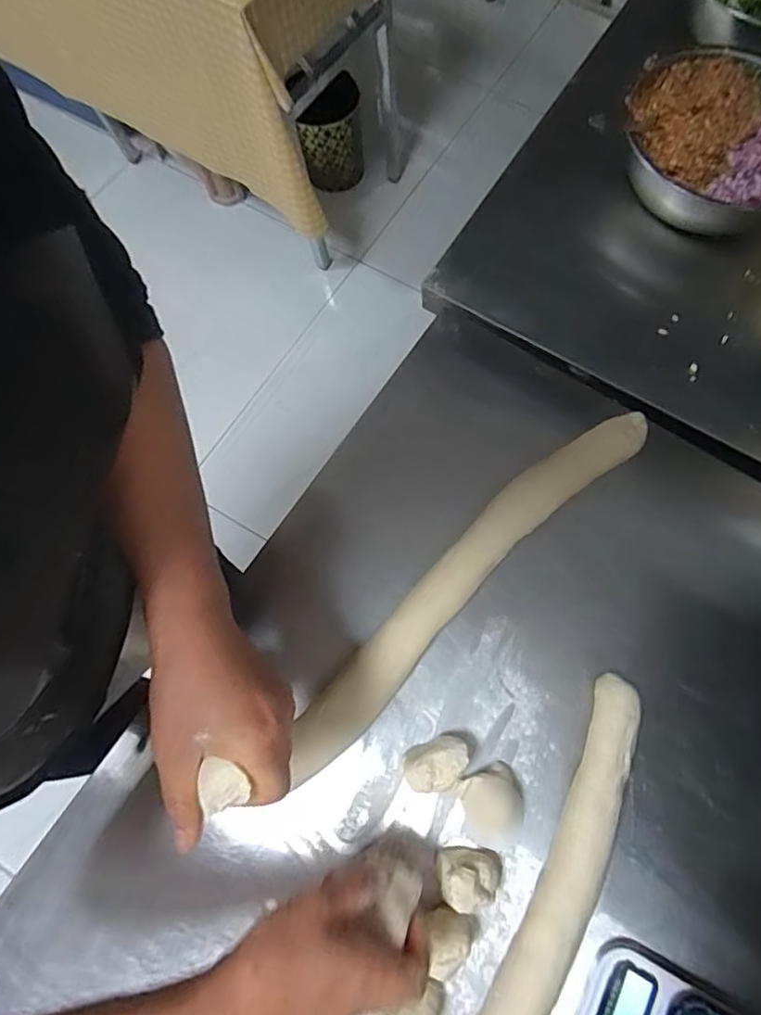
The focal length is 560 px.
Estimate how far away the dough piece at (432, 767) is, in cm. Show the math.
Endpoints: (403, 763), (469, 763)
Actual span ≈ 5.5 cm
Span in pixels = 469 - 403 = 66 px
Depth = focal length · actual span / span in pixels = 560 · 5.5 / 66 = 46.7 cm
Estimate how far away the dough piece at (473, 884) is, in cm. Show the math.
Endpoints: (469, 847), (469, 914)
Actual span ≈ 5.3 cm
Span in pixels = 914 - 847 = 67 px
Depth = focal length · actual span / span in pixels = 560 · 5.3 / 67 = 44.3 cm
